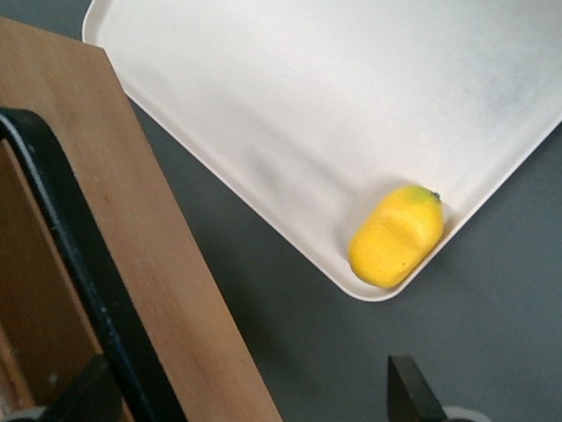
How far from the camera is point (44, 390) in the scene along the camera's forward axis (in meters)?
0.142

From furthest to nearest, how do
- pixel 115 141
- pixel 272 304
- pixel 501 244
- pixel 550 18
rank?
1. pixel 272 304
2. pixel 501 244
3. pixel 550 18
4. pixel 115 141

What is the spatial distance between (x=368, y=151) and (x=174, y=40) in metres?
0.203

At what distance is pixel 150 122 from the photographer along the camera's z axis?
1.419 feet

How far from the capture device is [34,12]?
46.3cm

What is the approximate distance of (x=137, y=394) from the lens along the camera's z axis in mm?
128

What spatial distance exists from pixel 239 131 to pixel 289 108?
0.167 feet

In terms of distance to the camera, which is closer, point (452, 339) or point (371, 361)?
point (452, 339)

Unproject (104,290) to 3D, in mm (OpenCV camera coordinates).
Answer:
(-52, 24, 135)

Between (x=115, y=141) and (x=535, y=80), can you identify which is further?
(x=535, y=80)

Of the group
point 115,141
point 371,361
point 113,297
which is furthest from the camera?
point 371,361

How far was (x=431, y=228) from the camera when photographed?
311mm

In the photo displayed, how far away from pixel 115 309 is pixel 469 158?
281 millimetres

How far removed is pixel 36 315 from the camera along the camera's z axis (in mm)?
150

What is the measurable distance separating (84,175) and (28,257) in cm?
5.2

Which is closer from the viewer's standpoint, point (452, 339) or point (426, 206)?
point (426, 206)

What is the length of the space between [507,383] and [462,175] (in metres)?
0.164

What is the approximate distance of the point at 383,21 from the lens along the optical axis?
340 millimetres

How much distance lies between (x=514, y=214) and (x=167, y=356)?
0.265 metres

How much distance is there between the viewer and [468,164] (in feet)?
1.095

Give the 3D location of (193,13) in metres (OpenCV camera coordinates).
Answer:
(-0.077, -0.174, 0.396)

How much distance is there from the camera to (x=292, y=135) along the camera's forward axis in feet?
1.246

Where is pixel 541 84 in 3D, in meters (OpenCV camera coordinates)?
(0.178, -0.086, 0.309)
